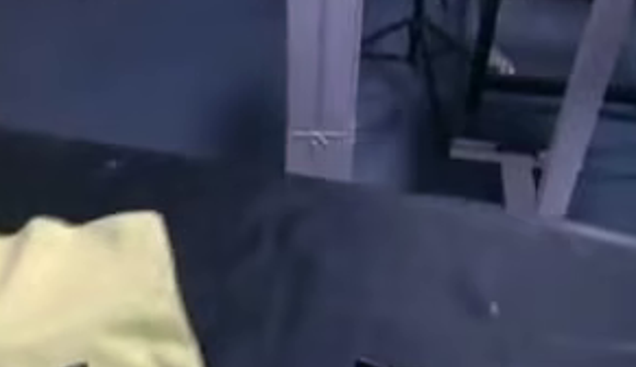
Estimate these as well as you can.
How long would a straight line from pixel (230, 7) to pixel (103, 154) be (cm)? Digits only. 258.2
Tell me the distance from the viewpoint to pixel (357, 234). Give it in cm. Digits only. 47.5
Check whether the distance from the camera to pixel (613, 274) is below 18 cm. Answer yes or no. No
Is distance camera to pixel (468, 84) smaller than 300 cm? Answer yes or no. Yes
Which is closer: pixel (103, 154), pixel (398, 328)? pixel (398, 328)
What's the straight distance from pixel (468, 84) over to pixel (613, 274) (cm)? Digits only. 186.5
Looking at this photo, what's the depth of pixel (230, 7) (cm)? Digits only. 301.2
